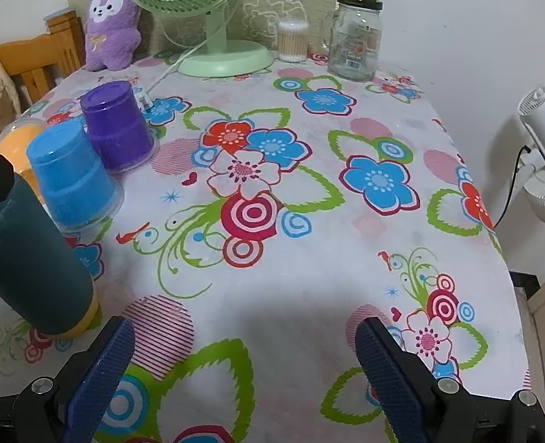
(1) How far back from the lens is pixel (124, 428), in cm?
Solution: 13.5
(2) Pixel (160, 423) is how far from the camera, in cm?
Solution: 14.1
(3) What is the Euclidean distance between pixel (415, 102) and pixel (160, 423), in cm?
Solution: 50.7
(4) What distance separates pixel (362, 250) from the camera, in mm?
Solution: 230
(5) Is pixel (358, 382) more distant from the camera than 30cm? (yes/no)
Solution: No.
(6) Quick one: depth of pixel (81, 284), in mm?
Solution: 165
